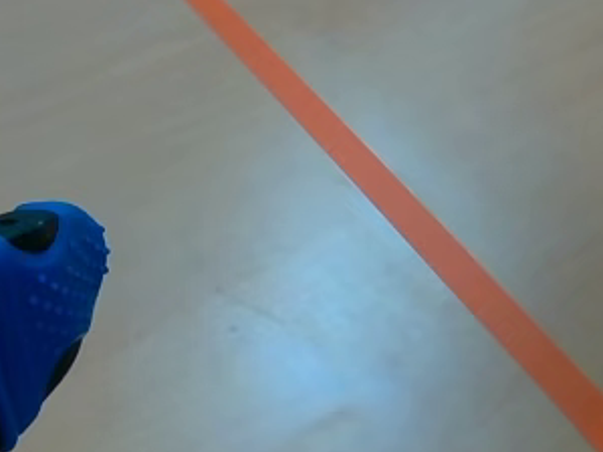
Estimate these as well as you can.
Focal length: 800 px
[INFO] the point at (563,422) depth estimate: 31.0 cm.
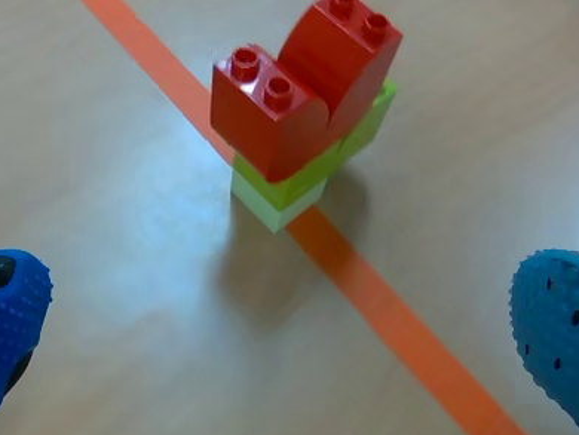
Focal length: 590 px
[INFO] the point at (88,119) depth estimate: 28.1 cm.
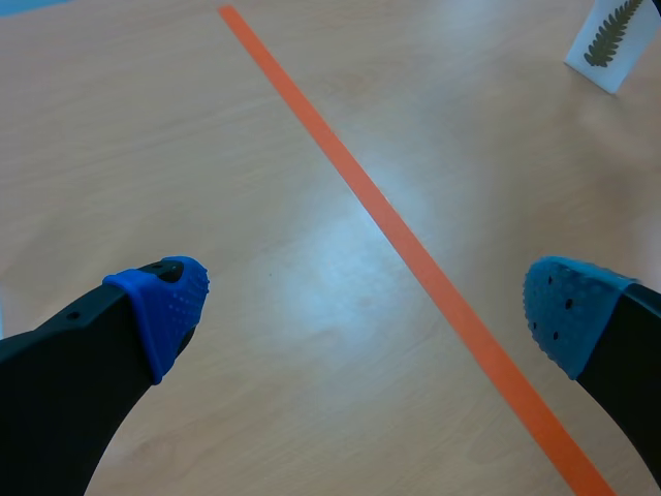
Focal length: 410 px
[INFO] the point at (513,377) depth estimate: 25.0 cm.
